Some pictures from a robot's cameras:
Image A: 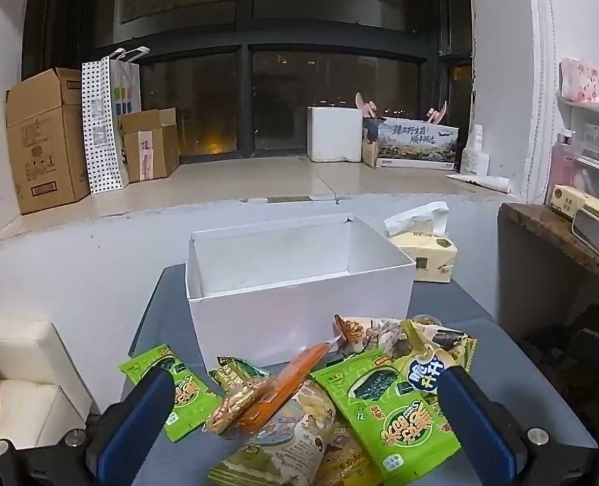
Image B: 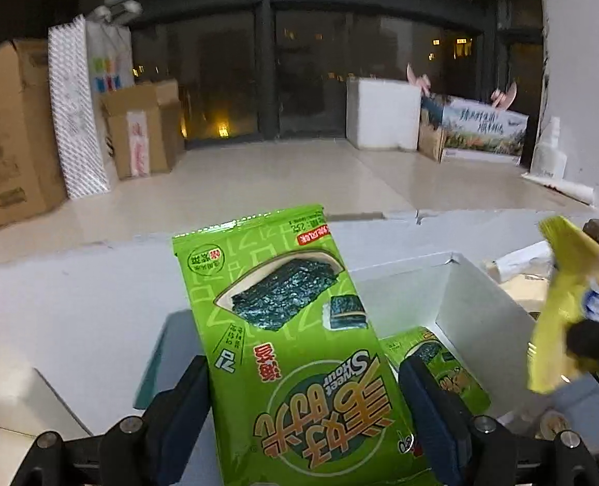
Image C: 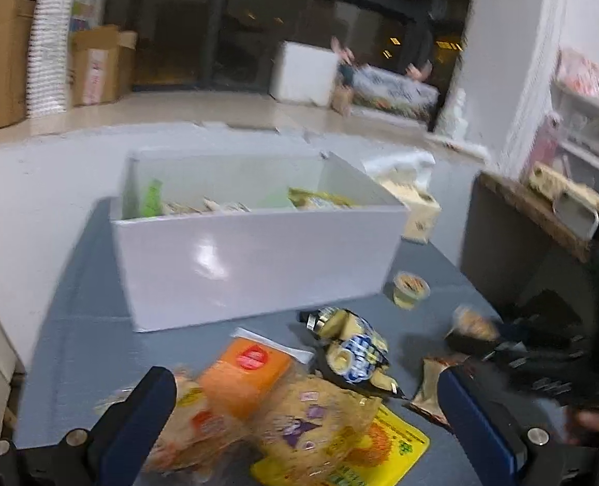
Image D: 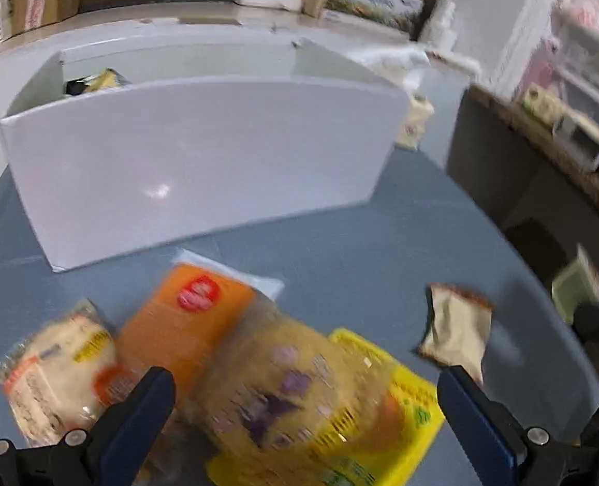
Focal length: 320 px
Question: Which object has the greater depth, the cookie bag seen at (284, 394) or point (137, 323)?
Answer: point (137, 323)

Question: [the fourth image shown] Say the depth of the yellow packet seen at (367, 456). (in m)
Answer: 0.123

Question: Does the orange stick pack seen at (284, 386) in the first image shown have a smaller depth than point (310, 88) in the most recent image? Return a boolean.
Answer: false

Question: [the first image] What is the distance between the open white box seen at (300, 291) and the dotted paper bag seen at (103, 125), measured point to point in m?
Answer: 0.773

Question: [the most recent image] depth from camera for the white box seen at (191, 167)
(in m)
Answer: 0.186

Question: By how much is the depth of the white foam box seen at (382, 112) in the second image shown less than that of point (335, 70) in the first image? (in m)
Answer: 0.343

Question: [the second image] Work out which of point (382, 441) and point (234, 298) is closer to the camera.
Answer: point (382, 441)

